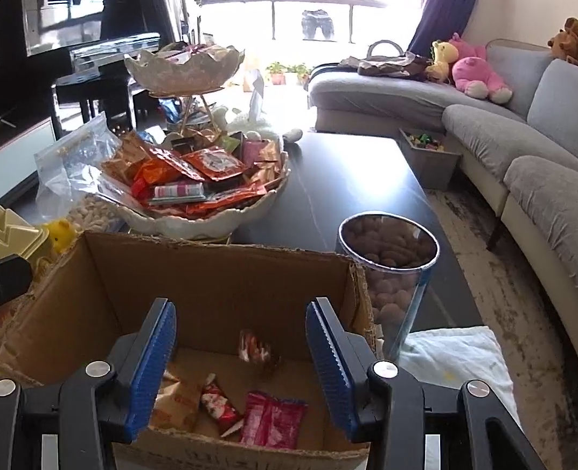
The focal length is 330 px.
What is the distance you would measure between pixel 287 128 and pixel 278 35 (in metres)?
3.39

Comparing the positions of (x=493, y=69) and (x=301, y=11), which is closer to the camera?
(x=493, y=69)

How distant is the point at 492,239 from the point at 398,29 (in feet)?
9.80

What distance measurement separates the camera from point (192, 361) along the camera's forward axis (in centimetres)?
31.7

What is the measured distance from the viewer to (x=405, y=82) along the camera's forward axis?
5.569ft

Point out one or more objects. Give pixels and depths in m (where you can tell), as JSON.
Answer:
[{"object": "grey sofa", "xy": [559, 179]}, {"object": "red packet", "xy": [270, 419], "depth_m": 0.260}, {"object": "open cardboard box", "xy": [214, 276], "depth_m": 0.263}, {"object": "tiered white dish", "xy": [197, 222], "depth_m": 0.361}]

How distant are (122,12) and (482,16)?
2872mm

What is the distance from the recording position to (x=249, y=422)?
25.6 centimetres

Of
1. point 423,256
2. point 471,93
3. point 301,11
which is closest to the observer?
point 423,256

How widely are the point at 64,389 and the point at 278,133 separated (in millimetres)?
696

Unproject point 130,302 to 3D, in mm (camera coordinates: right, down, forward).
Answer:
(-153, 68, 294)

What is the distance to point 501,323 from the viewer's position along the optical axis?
0.88 metres

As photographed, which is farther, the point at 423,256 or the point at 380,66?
the point at 380,66

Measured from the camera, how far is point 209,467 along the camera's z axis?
0.16 meters

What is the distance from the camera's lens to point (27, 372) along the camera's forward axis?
16.7 cm

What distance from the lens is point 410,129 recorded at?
1.67 metres

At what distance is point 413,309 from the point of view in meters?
0.29

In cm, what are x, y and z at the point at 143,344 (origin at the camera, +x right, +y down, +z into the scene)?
(-4.1, 3.2, 8.6)
